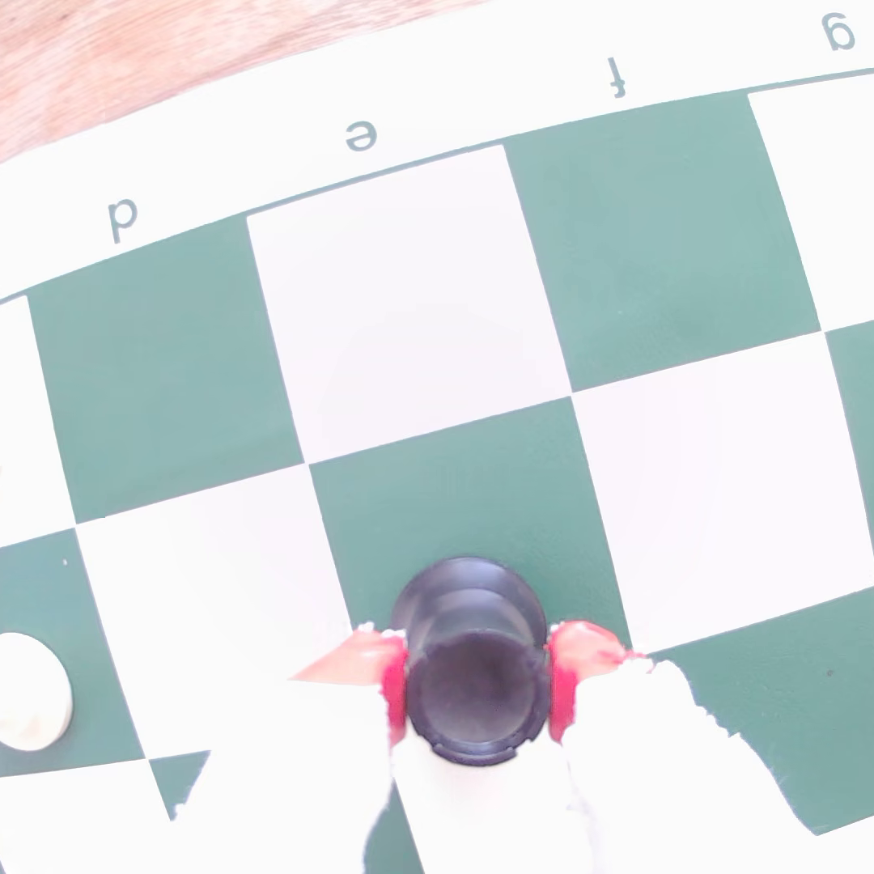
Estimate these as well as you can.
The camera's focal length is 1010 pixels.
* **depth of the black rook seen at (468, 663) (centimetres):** 11.0
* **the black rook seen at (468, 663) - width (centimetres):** 1.6
